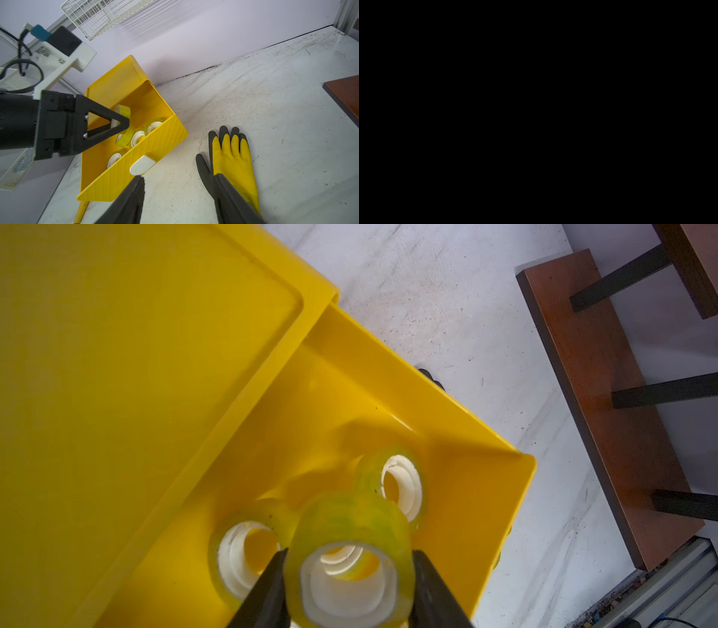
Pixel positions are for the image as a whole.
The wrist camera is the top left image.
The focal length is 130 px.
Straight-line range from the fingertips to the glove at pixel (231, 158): 9.6 inches.
